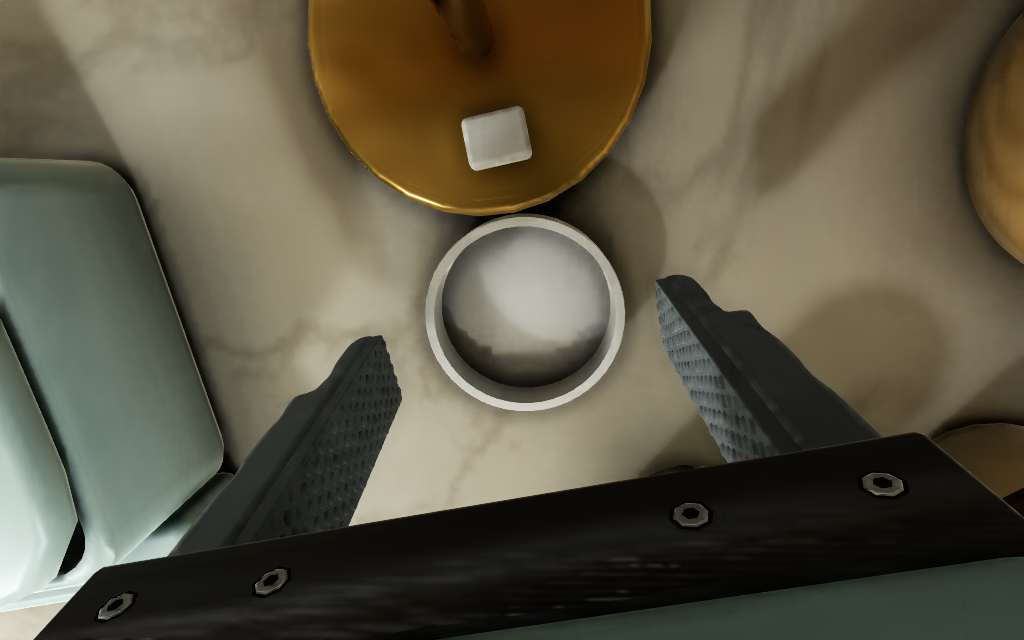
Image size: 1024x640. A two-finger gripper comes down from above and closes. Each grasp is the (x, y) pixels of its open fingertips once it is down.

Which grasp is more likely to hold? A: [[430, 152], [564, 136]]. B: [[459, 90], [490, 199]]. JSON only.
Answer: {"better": "A", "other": "blocked"}

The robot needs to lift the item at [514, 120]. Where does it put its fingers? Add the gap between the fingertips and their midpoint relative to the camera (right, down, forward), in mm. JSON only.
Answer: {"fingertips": [[444, 145], [549, 135]], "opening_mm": 34, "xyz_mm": [-5, -58, 186]}

